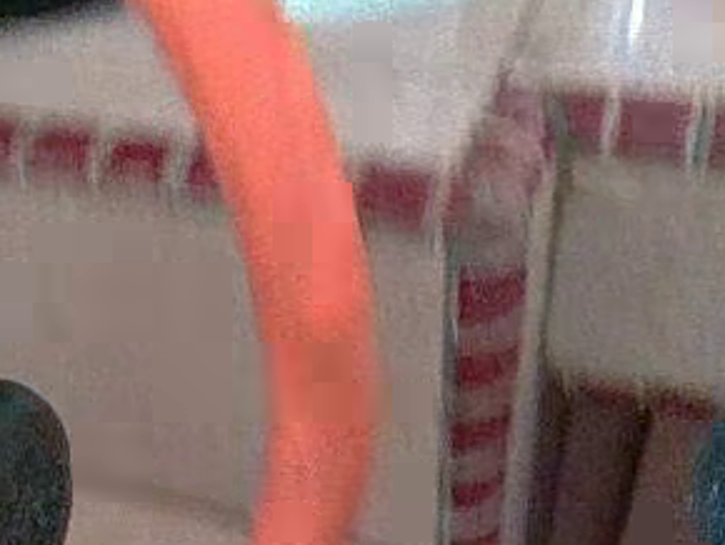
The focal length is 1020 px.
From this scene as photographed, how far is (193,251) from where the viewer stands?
0.800 ft

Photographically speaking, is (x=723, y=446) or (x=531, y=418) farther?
(x=531, y=418)

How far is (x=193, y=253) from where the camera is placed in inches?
9.61

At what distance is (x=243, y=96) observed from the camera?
0.455 feet

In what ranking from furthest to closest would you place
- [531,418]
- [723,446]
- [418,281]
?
1. [531,418]
2. [418,281]
3. [723,446]

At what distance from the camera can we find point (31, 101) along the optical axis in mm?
271

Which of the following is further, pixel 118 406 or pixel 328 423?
pixel 118 406

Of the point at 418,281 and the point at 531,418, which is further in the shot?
the point at 531,418

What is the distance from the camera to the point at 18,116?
26.4 centimetres

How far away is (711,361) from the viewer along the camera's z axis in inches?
10.74

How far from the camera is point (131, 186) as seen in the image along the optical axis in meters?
0.240

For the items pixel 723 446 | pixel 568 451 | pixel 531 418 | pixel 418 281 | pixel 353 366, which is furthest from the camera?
pixel 568 451

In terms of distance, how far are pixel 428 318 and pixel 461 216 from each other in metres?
0.025

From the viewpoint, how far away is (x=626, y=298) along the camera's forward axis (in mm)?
269

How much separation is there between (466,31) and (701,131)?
0.089 m

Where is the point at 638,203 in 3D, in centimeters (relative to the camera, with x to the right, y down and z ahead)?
(6.7, -1.6, 25.3)

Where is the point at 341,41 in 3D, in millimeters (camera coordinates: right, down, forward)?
(-7, -69, 313)

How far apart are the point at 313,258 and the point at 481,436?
5.03 inches

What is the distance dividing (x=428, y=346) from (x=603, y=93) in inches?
3.63

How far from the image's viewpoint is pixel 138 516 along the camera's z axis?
0.994ft

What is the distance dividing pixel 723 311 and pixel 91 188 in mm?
162

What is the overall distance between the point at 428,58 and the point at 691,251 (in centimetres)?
9.6

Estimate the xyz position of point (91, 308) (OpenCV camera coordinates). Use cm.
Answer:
(-7.2, 1.0, 26.5)
